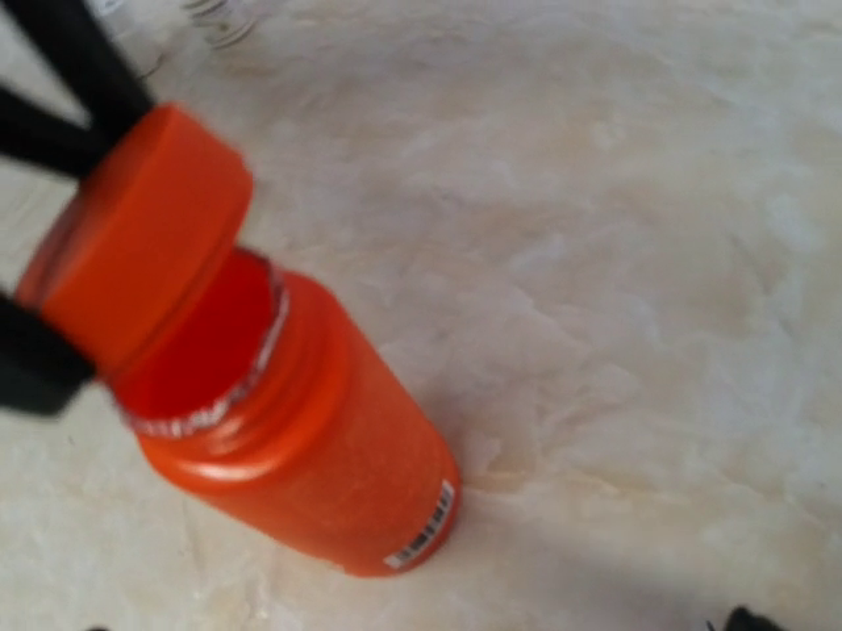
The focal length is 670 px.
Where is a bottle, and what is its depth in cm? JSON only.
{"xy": [255, 397], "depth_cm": 11.5}
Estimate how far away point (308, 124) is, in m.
0.32
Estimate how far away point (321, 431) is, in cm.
12.4
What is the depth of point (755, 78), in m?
0.24
